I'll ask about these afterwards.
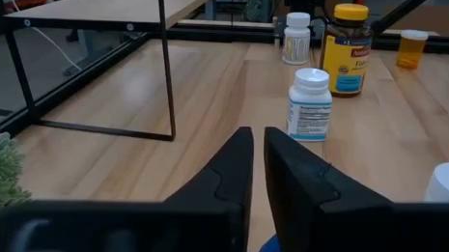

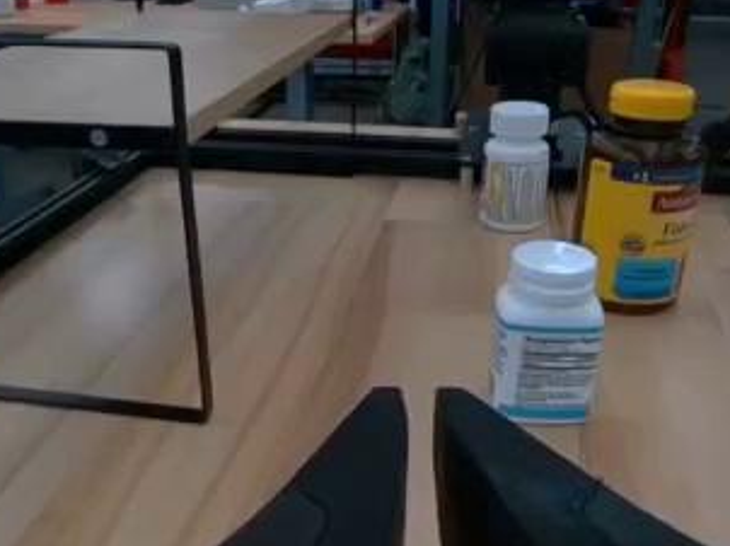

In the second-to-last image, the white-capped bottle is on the right.
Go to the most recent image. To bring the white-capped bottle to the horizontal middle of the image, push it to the left.
